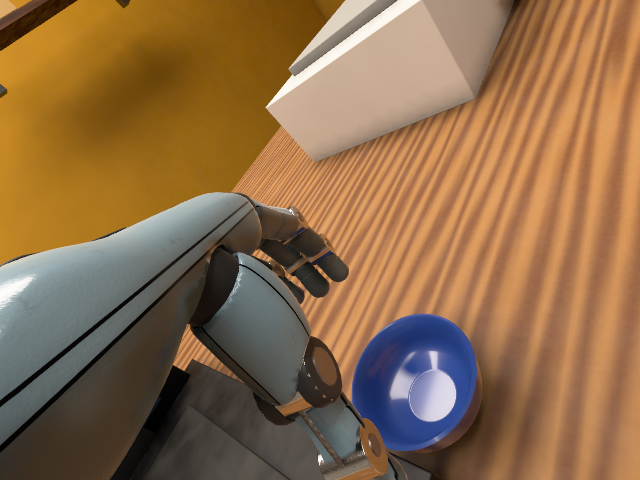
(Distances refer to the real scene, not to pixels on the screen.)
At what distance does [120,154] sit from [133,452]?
1.91 metres

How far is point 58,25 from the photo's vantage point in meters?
1.84

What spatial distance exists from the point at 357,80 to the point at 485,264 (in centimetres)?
39.9

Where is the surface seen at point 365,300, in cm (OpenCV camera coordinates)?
(5.2, 6.8, 40.5)

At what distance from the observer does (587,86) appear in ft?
1.28

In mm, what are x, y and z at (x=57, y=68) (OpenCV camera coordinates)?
(-1339, -875, 1826)

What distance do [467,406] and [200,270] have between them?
0.638ft

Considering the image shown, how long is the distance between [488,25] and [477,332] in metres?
0.53

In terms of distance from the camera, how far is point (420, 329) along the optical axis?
291mm

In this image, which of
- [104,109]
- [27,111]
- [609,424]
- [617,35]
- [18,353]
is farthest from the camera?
[104,109]

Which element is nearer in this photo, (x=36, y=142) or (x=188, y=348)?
(x=188, y=348)

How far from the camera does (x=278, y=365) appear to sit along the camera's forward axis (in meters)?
0.11

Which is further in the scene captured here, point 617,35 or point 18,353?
point 617,35

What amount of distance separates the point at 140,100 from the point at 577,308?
2.35 m

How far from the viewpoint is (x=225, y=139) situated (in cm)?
239.2

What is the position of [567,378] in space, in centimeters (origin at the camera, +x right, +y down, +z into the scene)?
(15.9, 8.9, 23.0)

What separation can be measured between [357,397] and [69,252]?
250 millimetres

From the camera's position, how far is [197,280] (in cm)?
9.4

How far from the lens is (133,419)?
0.212ft

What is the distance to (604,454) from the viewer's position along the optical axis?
19.6 cm

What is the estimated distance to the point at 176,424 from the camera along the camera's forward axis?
1.503 ft

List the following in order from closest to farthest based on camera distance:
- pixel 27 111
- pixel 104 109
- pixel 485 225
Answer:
pixel 485 225, pixel 27 111, pixel 104 109

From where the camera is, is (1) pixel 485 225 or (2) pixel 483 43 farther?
(2) pixel 483 43
